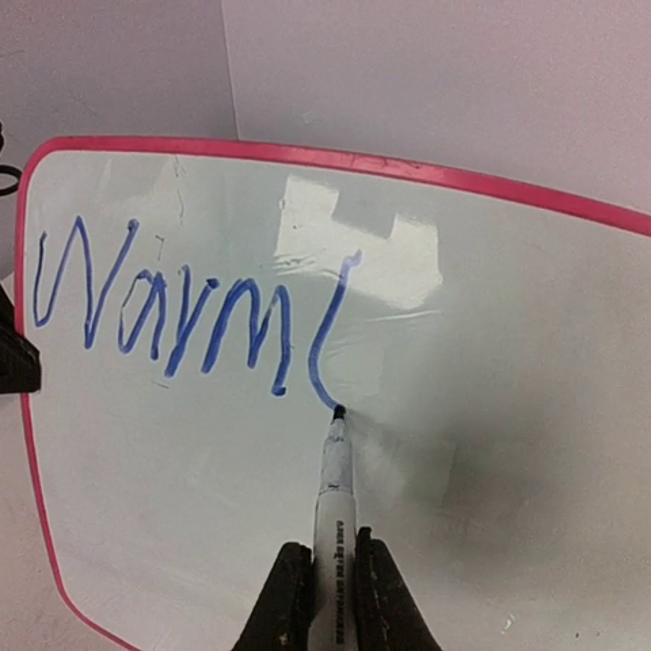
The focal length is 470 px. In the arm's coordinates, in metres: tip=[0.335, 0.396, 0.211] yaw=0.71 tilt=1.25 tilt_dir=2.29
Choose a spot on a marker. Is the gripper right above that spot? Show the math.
Marker: at (332, 627)
Where the gripper would land: (340, 559)
Error right in the image ≈ -0.001 m
Error up in the image ≈ -0.018 m
Image right, in the arm's axes = (cos(yaw), sin(yaw)) = (cos(0.71), sin(0.71)) = (0.758, 0.652)
Image up, in the arm's axes = (-sin(yaw), cos(yaw)) = (-0.652, 0.758)
Move = error right · image right + error up · image up = -0.001 · (0.758, 0.652) + (-0.018) · (-0.652, 0.758) = (0.011, -0.014) m
New position = tip + move = (0.335, 0.396) + (0.011, -0.014) = (0.346, 0.382) m
Distance to move = √(0.011² + (-0.014)²) = 0.018 m
Lined up (within 0.02 m)? 0.018 < 0.02, so yes
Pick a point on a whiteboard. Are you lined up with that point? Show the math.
Whiteboard: at (547, 358)
Where the gripper would land: (340, 559)
Error right in the image ≈ 0.060 m
Error up in the image ≈ 0.050 m
Image right, in the arm's axes = (cos(yaw), sin(yaw)) = (cos(0.71), sin(0.71)) = (0.758, 0.652)
Image up, in the arm's axes = (-sin(yaw), cos(yaw)) = (-0.652, 0.758)
Move = error right · image right + error up · image up = 0.060 · (0.758, 0.652) + 0.050 · (-0.652, 0.758) = (0.013, 0.077) m
New position = tip + move = (0.335, 0.396) + (0.013, 0.077) = (0.348, 0.473) m
Distance to move = √(0.013² + 0.077²) = 0.078 m
Lined up (within 0.02 m)? 0.078 ≥ 0.02, so no
